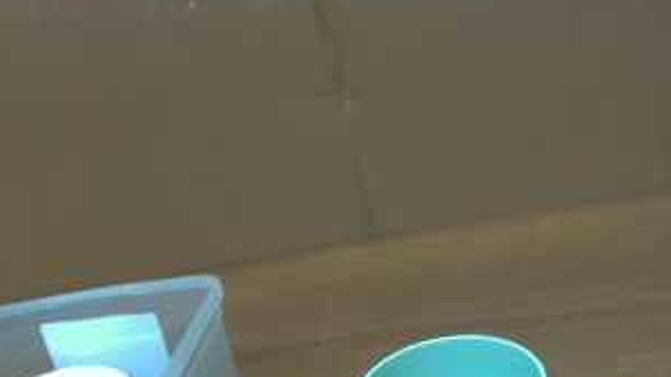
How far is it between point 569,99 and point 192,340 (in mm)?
370

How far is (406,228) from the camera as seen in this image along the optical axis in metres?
0.636

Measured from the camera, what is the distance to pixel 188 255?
0.678m

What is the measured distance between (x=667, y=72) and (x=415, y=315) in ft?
0.869

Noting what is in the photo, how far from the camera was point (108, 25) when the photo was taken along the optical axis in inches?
23.99

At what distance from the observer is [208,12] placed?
594 millimetres

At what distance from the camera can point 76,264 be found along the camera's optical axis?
0.700 m

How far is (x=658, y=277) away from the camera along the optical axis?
18.83 inches

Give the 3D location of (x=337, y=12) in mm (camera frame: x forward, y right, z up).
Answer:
(580, 1, 135)

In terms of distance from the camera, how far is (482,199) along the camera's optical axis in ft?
2.024

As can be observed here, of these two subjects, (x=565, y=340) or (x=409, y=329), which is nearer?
(x=565, y=340)

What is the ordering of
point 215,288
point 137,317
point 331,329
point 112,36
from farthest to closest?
1. point 112,36
2. point 331,329
3. point 137,317
4. point 215,288

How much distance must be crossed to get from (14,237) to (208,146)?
23.0 cm

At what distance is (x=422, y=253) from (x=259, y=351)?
0.166 meters

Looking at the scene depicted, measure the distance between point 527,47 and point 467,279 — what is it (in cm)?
18.3

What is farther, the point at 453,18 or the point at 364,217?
the point at 364,217

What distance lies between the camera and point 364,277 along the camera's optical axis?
0.583 m

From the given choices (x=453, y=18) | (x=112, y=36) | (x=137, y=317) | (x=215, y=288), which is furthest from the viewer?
(x=112, y=36)

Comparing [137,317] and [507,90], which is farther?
[507,90]

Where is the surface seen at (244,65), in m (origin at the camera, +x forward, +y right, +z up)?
(0.606, -0.076, 0.099)

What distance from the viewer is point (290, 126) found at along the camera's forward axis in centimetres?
61.8

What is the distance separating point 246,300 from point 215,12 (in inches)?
9.24

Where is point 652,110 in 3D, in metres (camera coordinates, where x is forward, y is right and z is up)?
(0.572, 0.242, 0.058)
